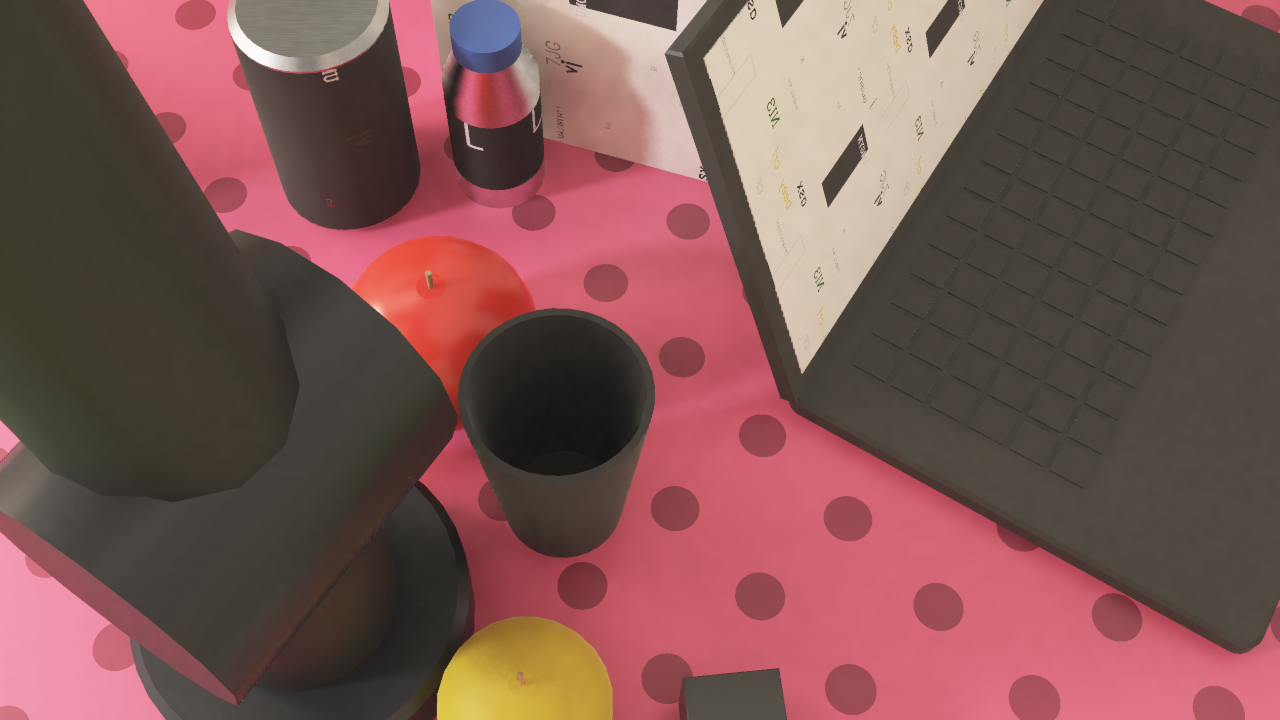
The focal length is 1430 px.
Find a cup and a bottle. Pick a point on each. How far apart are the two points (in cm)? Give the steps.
Cup: at (558, 424), depth ~ 60.1 cm
Bottle: at (493, 106), depth ~ 61.9 cm
Offset in the image plane ~ 14.0 cm
Depth offset = 61.9 - 60.1 = 1.8 cm
Distance = sqrt(offset in the image plane**2 + depth offset**2) = sqrt(14.0**2 + 1.8**2) = 14.1 cm
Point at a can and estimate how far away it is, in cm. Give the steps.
Position in the image: (330, 105)
Opposite edges: (260, 121), (406, 93)
Size in the image = sqrt((406 - 260)**2 + (121 - 93)**2) = 149 px
Real size ~ 6.3 cm
Depth = focal length * real size / size in the image = 1430 * 6.3 / 149 = 60.5 cm
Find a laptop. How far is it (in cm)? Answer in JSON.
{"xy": [1022, 264], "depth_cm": 65.9}
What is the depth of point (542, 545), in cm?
58.6
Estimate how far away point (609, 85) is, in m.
0.653
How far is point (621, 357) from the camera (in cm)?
54.3
